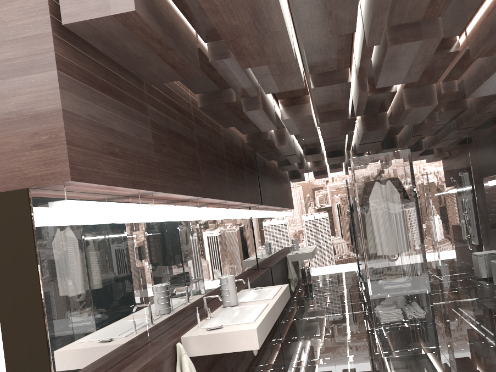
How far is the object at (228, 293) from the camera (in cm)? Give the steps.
Opposite edges: (226, 275), (230, 306)
Actual size ≈ 26.3 cm
Apparent size = √((230 − 226)² + (306 − 275)²) = 31 px
Focal length ≈ 490 px
Depth = focal length × actual size / apparent size = 490 × 26.3 / 31 = 415.7 cm
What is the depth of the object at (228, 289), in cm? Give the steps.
Opposite edges: (226, 275), (230, 306)
Actual size ≈ 26.3 cm
Apparent size = √((230 − 226)² + (306 − 275)²) = 31 px
Depth = focal length × actual size / apparent size = 490 × 26.3 / 31 = 415.7 cm
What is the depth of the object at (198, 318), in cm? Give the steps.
Opposite edges: (197, 307), (199, 327)
Actual size ≈ 13.7 cm
Apparent size = √((199 − 197)² + (327 − 307)²) = 20 px
Depth = focal length × actual size / apparent size = 490 × 13.7 / 20 = 335.6 cm
